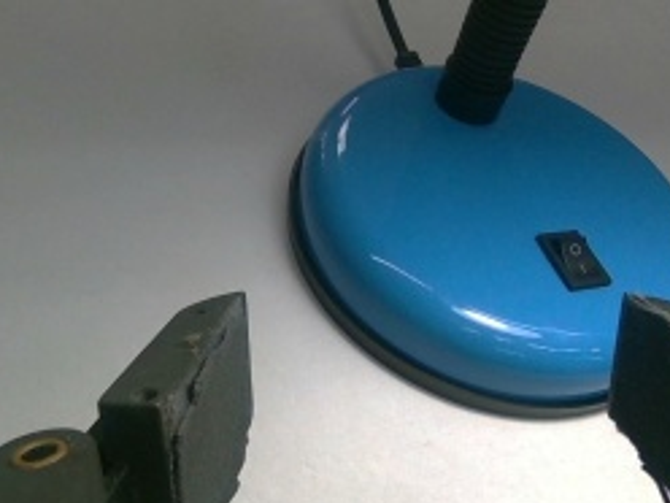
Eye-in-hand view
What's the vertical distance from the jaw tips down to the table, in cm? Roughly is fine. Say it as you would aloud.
Five centimetres.
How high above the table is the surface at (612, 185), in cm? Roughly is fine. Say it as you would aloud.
Three centimetres.
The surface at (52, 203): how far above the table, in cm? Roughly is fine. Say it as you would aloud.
Zero centimetres.
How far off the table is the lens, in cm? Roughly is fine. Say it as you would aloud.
Fourteen centimetres.
